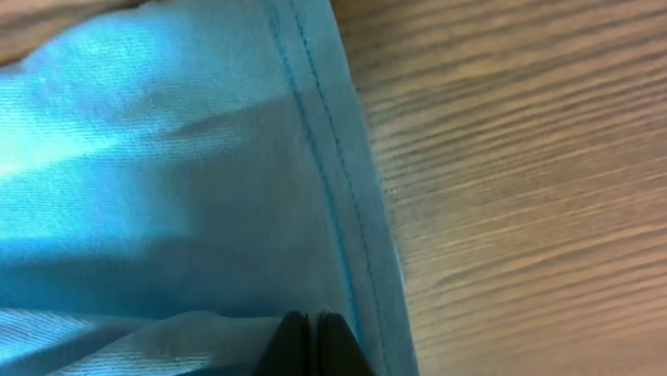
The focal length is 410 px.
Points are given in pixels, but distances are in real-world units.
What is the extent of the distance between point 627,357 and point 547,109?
19.8 cm

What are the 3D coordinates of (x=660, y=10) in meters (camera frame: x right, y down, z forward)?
(0.100, -0.055, 0.131)

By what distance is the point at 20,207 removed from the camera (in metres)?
0.13

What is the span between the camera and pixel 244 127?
127 millimetres

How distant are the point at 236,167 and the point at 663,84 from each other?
0.15m

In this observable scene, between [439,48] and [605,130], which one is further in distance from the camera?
[605,130]

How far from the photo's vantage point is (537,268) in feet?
0.65

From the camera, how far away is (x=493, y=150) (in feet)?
0.51

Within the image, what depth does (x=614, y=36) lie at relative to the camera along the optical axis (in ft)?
0.44

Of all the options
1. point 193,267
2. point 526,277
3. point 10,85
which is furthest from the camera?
point 526,277

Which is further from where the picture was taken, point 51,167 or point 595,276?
point 595,276

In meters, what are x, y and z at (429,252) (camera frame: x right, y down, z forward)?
(0.042, 0.028, 0.182)

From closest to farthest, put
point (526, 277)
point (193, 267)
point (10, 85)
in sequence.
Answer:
point (10, 85), point (193, 267), point (526, 277)

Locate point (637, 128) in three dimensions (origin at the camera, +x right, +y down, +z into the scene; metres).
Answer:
(0.112, -0.022, 0.156)

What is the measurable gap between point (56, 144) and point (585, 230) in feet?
0.68

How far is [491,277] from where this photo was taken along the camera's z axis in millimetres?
197

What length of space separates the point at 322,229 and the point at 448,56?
6.9 centimetres

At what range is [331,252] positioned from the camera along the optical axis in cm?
14.6

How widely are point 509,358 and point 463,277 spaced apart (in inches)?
3.32

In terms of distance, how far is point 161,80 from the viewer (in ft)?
0.38

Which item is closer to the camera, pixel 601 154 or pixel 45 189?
pixel 45 189

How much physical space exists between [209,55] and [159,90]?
18mm

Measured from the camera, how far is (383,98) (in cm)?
13.7
